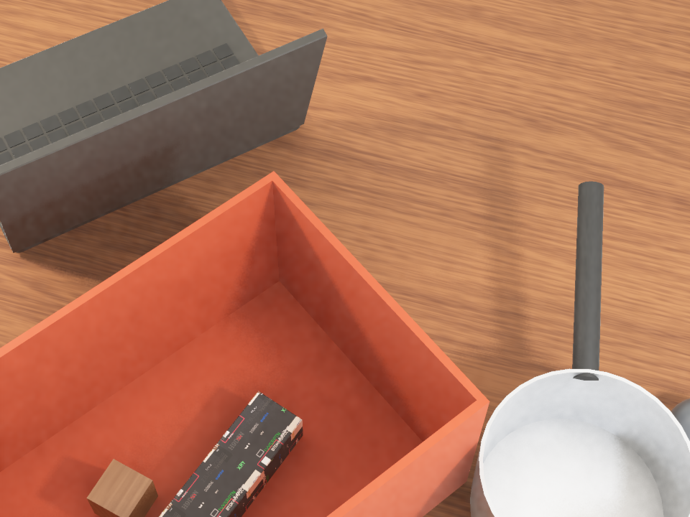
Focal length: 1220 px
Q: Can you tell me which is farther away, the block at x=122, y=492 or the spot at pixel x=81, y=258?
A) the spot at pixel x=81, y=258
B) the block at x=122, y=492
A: A)
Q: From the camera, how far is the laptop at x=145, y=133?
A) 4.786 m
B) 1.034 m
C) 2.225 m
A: B)
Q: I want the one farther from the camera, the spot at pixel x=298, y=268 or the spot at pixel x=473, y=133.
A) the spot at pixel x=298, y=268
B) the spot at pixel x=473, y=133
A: B)
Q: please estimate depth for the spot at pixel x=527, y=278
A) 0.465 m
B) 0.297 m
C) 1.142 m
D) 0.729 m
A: C)
